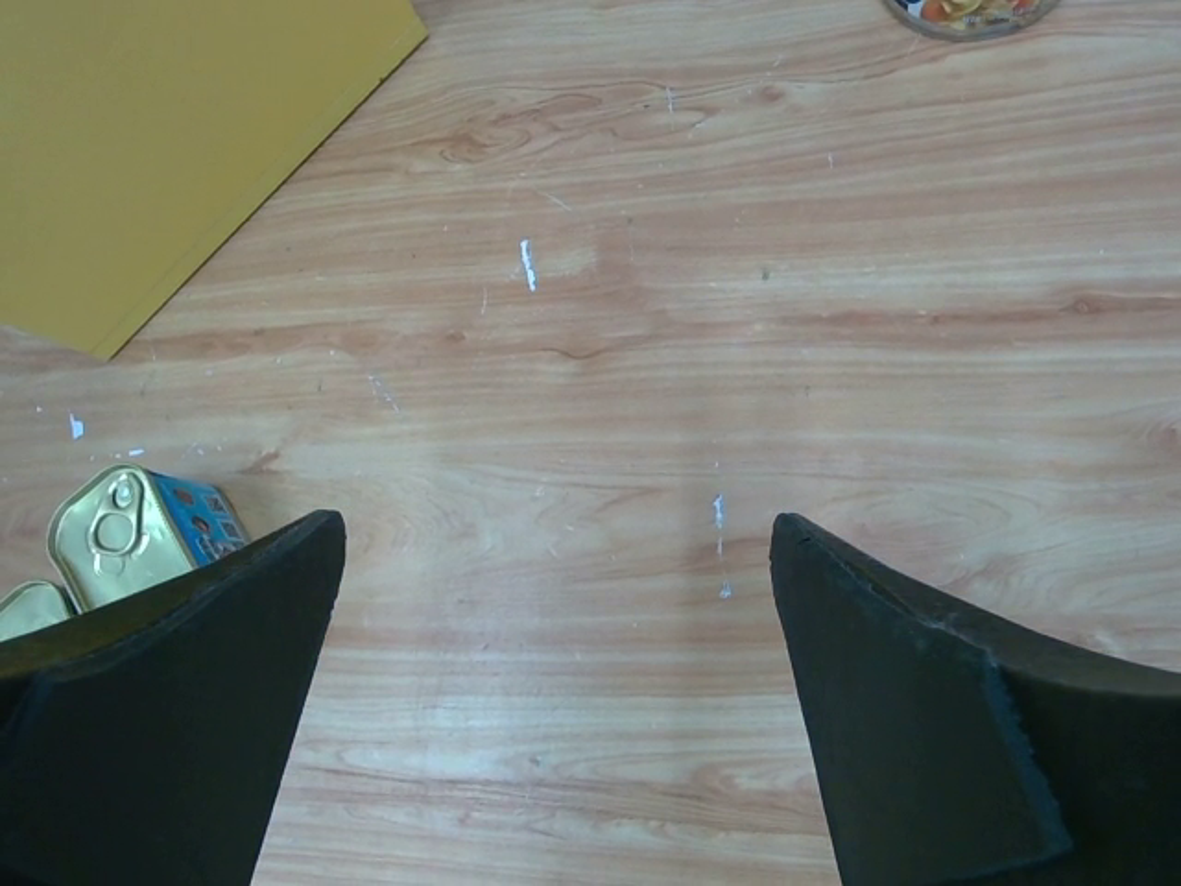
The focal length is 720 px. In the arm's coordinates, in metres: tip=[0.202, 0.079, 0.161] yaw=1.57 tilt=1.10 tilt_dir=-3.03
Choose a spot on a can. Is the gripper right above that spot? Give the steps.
Can: pixel (137, 526)
Where the gripper would land: (646, 568)
Error right in the picture ≈ -0.205 m
Error up in the picture ≈ 0.016 m
Picture right, in the arm's axes = (cos(yaw), sin(yaw)) = (cos(1.57), sin(1.57)) = (0.001, 1.000)
Picture up, in the arm's axes = (-sin(yaw), cos(yaw)) = (-1.000, 0.001)
Move = error right * picture right + error up * picture up = -0.205 * (0.001, 1.000) + 0.016 * (-1.000, 0.001) = (-0.016, -0.205) m
New position = tip + move = (0.202, 0.079) + (-0.016, -0.205) = (0.186, -0.126) m
Length of the move = sqrt((-0.016)^2 + (-0.205)^2) = 0.206 m
Lined up (within 0.02 m)? 0.206 >= 0.02, so no
